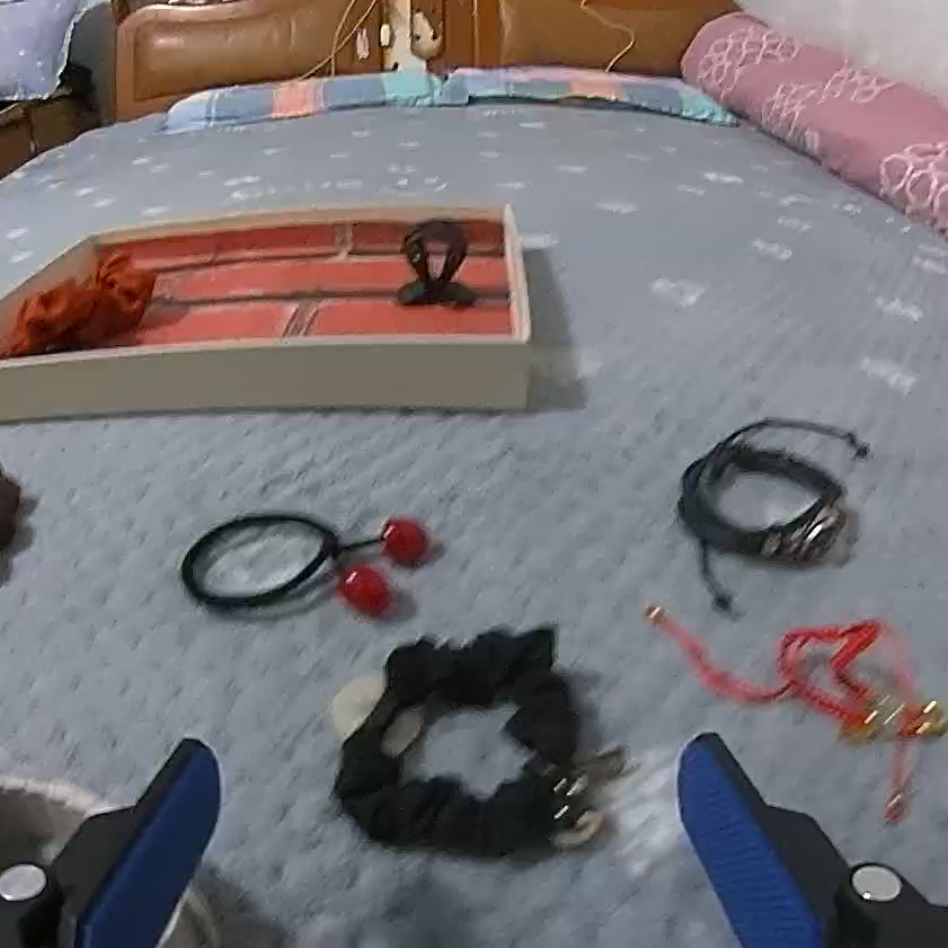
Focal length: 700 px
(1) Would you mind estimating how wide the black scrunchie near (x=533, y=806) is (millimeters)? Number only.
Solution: 57
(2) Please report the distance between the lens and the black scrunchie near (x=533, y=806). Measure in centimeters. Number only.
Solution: 14.9
